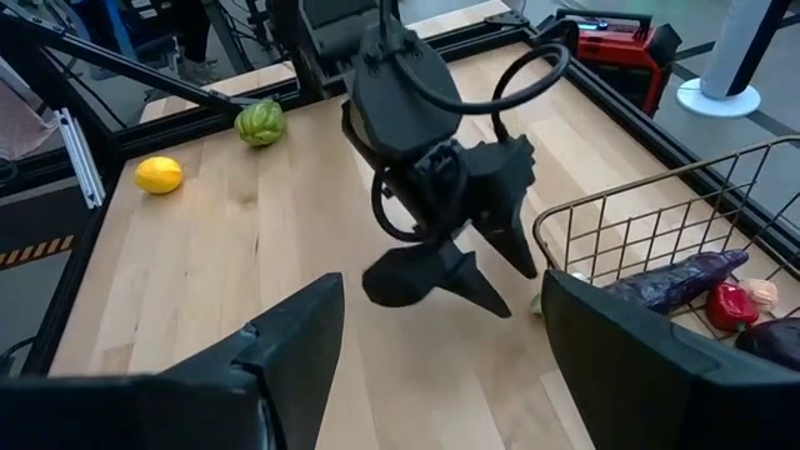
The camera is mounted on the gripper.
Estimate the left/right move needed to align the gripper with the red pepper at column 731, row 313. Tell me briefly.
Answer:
25.0 cm right, more or less.
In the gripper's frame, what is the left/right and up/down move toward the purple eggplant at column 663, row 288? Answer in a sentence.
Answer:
Move the gripper 20.6 cm right and 11.1 cm down.
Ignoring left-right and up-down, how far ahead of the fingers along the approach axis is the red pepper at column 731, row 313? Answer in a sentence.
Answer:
It's 17.8 cm.
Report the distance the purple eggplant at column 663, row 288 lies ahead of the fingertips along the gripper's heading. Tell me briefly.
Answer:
Around 20.0 cm to go.
